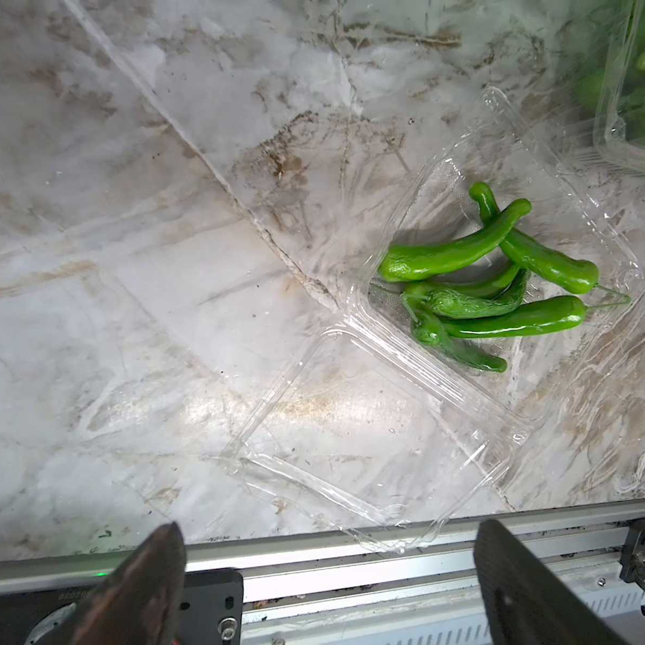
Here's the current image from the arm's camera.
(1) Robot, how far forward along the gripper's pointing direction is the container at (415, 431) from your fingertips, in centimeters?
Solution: 16.1 centimeters or so.
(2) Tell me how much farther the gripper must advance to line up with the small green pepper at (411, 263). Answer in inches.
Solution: 6.7 inches from the fingertips.
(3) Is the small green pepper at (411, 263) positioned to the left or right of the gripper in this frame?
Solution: I'd say right.
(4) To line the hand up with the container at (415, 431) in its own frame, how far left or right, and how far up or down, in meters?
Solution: Move the gripper 0.066 meters right and 0.107 meters down.
